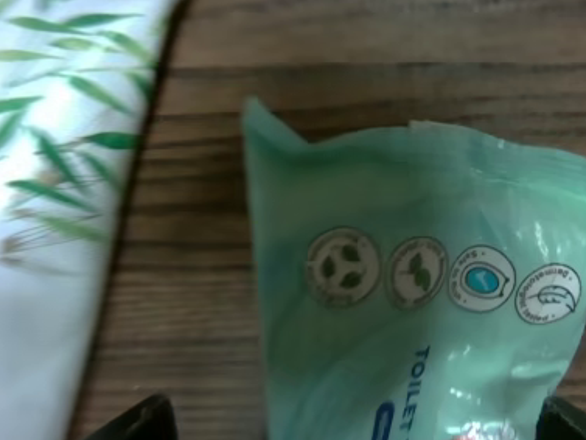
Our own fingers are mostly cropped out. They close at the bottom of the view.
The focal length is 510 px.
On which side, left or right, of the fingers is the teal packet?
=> right
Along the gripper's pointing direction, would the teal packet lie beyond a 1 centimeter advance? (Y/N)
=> Y
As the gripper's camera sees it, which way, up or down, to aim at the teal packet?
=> up
